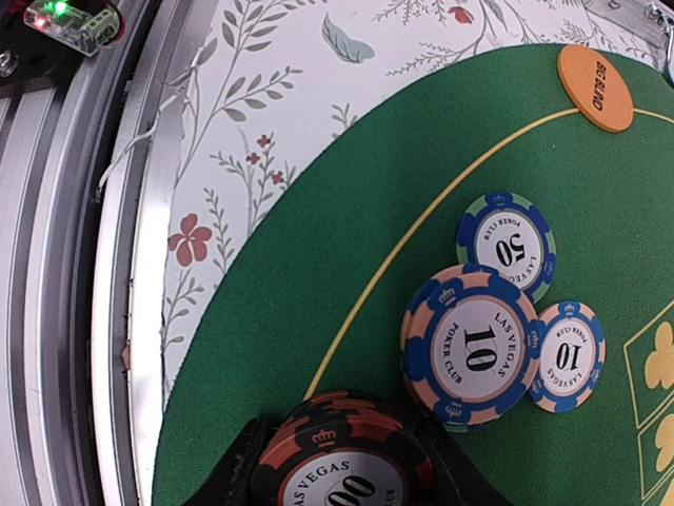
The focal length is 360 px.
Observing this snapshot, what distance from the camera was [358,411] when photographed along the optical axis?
7.2cm

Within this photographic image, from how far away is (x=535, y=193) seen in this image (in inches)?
4.54

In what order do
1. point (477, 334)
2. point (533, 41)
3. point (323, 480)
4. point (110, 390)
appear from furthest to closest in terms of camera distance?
1. point (533, 41)
2. point (110, 390)
3. point (477, 334)
4. point (323, 480)

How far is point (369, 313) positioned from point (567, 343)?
7.2 centimetres

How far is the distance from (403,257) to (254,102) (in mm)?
71

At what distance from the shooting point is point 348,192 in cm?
10.8

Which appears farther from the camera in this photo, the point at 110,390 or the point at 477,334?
the point at 110,390

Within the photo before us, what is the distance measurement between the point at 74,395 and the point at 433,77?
180 mm

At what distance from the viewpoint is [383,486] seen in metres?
0.065

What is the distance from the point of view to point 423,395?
0.082 m

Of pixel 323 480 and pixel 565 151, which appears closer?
pixel 323 480

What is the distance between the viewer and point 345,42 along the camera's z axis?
0.120m

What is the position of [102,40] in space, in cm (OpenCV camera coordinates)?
(-9.2, -8.2, 10.2)

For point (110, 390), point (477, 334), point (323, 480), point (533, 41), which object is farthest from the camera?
point (533, 41)

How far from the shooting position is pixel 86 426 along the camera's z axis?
4.11 inches

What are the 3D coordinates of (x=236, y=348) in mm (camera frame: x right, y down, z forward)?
(-29, 28, 98)

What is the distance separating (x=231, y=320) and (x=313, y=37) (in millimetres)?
105

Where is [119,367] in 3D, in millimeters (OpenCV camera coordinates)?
(-81, 43, 111)

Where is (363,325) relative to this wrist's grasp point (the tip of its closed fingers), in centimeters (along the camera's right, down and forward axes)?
(0.6, -3.1, 0.9)

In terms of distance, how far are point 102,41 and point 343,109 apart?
100 millimetres

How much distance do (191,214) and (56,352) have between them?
7.3 cm

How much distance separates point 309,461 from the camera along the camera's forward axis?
0.208ft

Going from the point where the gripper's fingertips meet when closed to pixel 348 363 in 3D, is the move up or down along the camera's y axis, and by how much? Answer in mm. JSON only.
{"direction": "up", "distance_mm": 20}

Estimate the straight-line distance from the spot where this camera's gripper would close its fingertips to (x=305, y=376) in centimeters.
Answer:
2.0

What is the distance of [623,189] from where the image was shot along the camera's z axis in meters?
0.121

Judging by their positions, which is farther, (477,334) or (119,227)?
(119,227)

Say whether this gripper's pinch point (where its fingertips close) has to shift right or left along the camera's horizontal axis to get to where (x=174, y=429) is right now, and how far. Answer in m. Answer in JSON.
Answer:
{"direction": "left", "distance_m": 0.051}
